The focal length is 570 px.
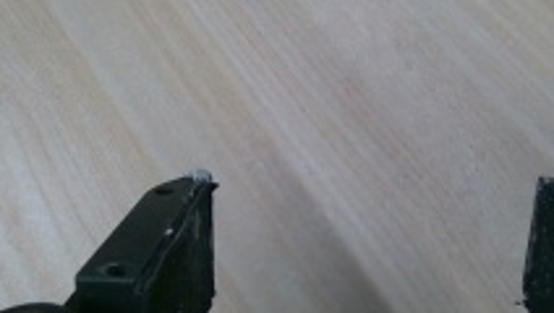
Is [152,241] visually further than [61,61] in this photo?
No

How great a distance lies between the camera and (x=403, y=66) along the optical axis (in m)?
0.148

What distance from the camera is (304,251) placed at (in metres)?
0.137

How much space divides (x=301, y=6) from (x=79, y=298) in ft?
0.364

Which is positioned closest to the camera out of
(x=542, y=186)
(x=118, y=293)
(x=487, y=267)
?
(x=118, y=293)

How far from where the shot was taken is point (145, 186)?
14.7 cm

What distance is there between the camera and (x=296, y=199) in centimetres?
14.1

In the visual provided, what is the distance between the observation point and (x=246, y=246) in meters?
0.139

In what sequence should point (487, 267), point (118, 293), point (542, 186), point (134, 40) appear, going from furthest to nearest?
point (134, 40) > point (487, 267) > point (542, 186) > point (118, 293)

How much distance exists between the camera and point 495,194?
13.6 centimetres

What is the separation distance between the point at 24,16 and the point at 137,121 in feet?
0.157

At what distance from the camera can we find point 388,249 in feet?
0.442

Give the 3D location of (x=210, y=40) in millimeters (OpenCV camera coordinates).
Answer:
(-18, -32, 157)

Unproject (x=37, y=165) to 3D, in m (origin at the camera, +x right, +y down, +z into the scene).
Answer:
(-0.062, 0.002, 0.152)

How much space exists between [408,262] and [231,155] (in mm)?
52

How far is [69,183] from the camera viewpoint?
0.149 metres

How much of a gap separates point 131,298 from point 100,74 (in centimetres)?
10.4

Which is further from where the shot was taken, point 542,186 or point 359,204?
point 359,204

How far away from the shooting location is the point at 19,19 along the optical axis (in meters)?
0.166

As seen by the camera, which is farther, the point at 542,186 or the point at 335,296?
the point at 335,296

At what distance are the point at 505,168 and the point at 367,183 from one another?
3.5 centimetres

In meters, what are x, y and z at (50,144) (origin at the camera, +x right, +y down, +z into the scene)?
(-0.059, -0.003, 0.153)
